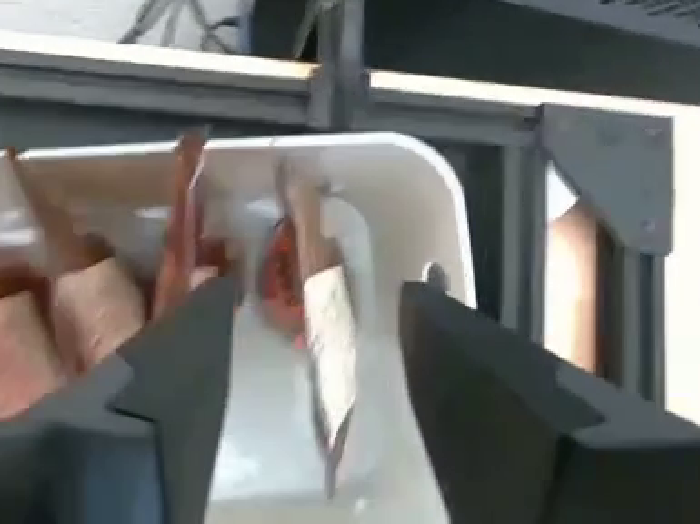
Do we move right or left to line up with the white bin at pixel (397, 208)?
right
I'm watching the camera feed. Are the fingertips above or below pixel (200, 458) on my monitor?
above
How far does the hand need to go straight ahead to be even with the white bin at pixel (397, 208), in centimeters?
10.5 centimeters
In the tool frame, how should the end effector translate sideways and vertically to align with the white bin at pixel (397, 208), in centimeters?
right: 3.7 centimeters, then down: 2.3 centimeters
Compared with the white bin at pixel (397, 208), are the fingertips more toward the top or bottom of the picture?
bottom
